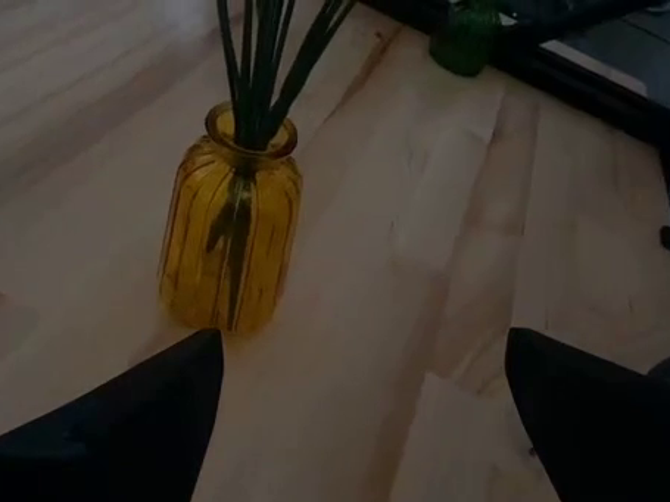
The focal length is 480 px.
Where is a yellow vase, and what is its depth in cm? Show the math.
Position in the image: (237, 184)
Edges: (171, 208), (294, 230)
Size in the image = sqrt((294 - 171)^2 + (230 - 208)^2) = 125 px
Physical size ≈ 5.6 cm
Depth = focal length * physical size / size in the image = 480 * 5.6 / 125 = 21.5 cm
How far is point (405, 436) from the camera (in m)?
0.248
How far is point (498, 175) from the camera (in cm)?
42.4
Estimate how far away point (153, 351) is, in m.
0.239
